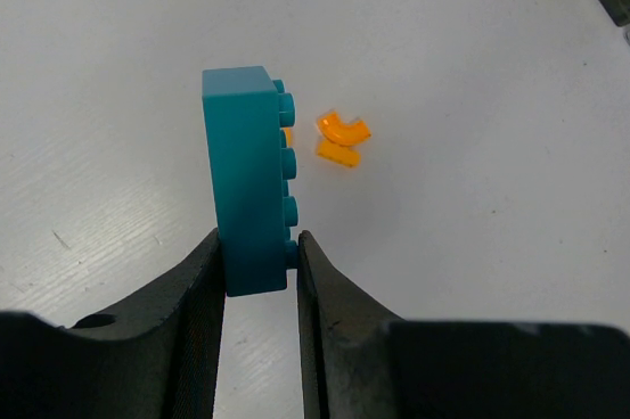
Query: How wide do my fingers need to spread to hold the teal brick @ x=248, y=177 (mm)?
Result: about 24 millimetres
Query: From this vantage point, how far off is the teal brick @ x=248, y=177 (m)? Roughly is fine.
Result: about 0.12 metres
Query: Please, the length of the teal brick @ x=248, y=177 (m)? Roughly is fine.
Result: about 0.07 metres
